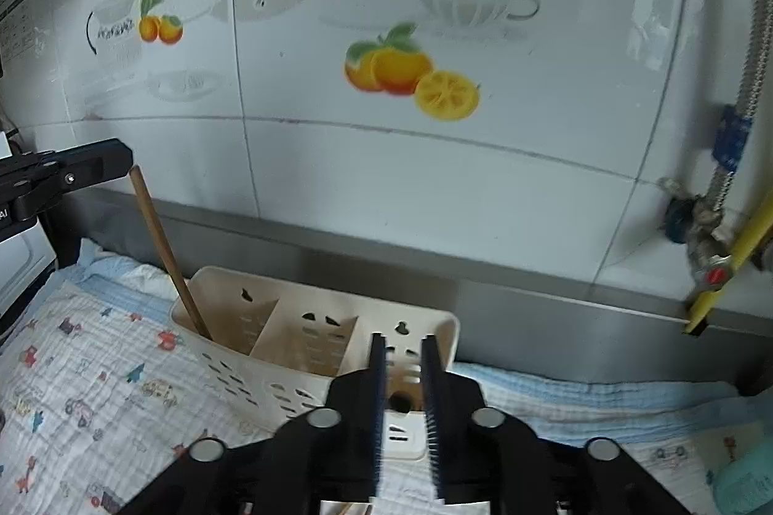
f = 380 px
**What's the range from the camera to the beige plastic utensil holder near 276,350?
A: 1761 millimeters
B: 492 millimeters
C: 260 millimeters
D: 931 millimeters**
C: 260 millimeters

